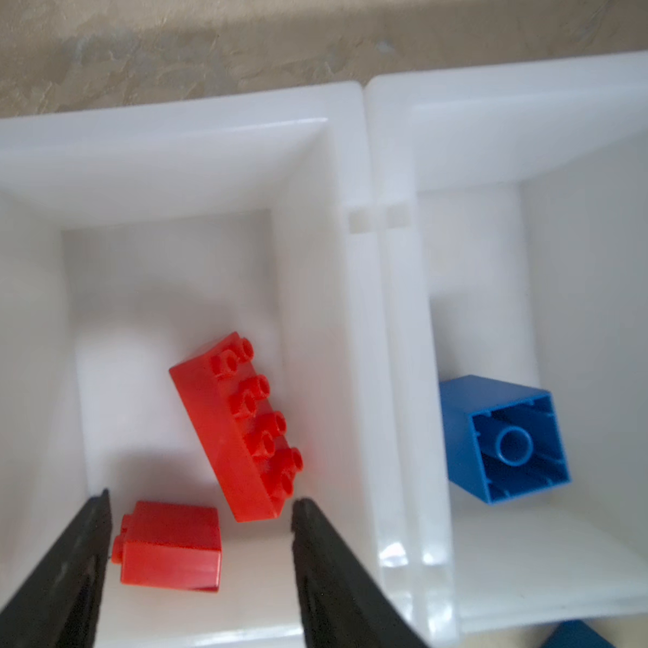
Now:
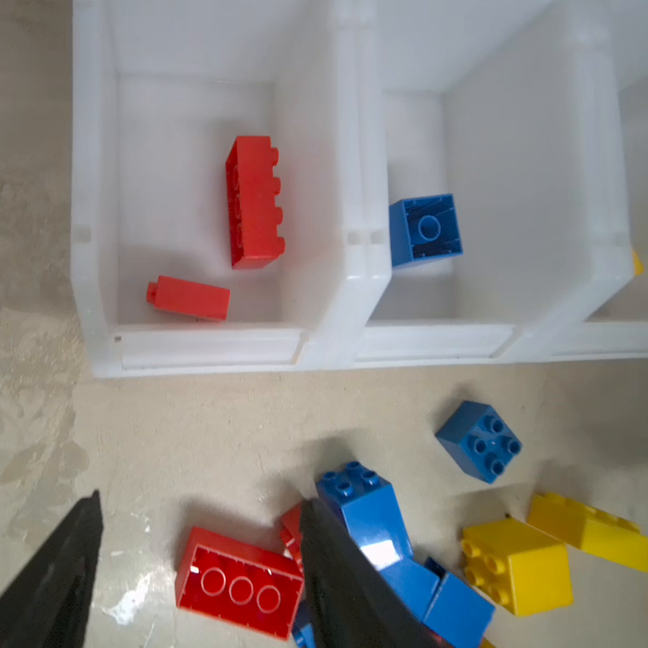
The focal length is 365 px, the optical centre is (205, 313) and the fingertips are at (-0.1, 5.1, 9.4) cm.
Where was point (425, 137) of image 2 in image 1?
[496, 249]
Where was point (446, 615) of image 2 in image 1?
out of view
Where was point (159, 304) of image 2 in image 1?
[126, 580]
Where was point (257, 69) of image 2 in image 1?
[244, 198]
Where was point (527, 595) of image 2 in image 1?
out of view
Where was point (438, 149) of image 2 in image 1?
[516, 264]
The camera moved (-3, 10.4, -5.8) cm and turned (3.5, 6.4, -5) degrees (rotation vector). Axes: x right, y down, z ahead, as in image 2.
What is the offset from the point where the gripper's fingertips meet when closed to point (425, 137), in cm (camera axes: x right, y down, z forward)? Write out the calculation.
Same point in image 1: (496, 249)
Lens distortion: small
Without the rotation = (496, 249) rotated by (-3.5, -6.4, 5) degrees = (436, 297)
Parallax in y = 297 - 137 = 160 px
Pixels from centre = 297 - 313 = -16 px
Depth = (focal length * move down - pixels from centre * move ahead) / parallax = (365 * 10.4 - (-16) * (-5.8)) / 160 = (3796 - 92.8) / 160 = 3703.2 / 160 = 23.1 cm
Right of the camera ≈ 14.0 cm
Down from the camera ≈ -10.5 cm
From the fingertips = (right, down, depth) - fingertips = (14.0, -10.5, 23.1) - (-0.1, 5.1, 9.4) = (14.1, -15.6, 13.7) cm
Between the fingers? no
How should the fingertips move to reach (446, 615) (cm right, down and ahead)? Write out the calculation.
Same point in image 1: out of view, so can't triangulate
Depth ≈ 21.3 cm
Right of the camera ≈ 14.2 cm
Down from the camera ≈ 16.5 cm
From the fingertips = (right, down, depth) - fingertips = (14.2, 16.5, 21.3) - (-0.1, 5.1, 9.4) = (14.3, 11.4, 11.9) cm
Between the fingers? no
